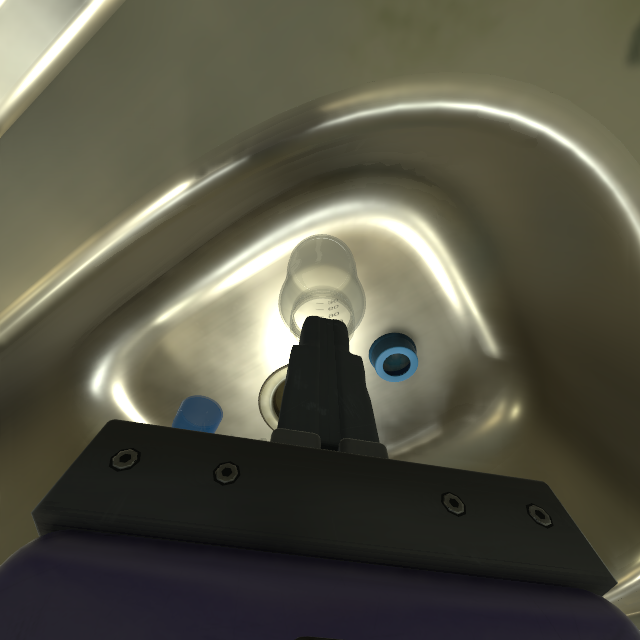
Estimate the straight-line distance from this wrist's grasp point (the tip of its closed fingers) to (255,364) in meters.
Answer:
0.176

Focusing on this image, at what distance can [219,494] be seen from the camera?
0.172ft

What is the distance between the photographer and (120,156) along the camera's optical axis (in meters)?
0.098

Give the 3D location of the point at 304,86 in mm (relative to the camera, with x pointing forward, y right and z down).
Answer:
(89, -4, -67)

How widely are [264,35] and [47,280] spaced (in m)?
0.112

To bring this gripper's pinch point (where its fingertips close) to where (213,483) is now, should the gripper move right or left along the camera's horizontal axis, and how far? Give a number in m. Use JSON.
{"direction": "left", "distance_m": 0.019}

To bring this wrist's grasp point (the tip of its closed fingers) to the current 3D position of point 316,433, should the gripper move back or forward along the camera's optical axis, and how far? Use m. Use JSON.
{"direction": "back", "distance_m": 0.072}

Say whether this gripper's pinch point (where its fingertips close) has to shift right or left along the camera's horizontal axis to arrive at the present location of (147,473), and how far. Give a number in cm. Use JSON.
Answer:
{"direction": "left", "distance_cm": 3.0}

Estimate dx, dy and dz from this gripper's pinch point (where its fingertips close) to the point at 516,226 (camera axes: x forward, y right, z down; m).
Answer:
(0.015, 0.106, -0.062)

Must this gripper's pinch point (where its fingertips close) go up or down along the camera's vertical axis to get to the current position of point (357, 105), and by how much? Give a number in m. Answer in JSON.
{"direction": "up", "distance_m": 0.074}

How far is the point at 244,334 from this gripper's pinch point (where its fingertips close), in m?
0.162

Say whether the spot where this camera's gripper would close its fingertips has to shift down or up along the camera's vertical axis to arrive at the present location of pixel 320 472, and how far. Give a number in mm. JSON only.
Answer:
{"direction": "down", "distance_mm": 18}

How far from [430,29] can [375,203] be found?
0.511 feet

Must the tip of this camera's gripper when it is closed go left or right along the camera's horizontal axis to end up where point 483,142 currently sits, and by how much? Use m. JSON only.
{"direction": "right", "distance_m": 0.058}

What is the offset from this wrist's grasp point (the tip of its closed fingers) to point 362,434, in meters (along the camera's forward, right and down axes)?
(-0.069, 0.011, 0.020)

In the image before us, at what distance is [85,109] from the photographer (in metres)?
0.092

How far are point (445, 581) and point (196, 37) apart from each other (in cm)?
13.4

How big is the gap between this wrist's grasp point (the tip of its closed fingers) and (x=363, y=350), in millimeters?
158

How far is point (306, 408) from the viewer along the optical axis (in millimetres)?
88

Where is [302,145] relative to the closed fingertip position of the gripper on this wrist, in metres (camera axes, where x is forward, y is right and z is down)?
(-0.053, -0.006, -0.067)
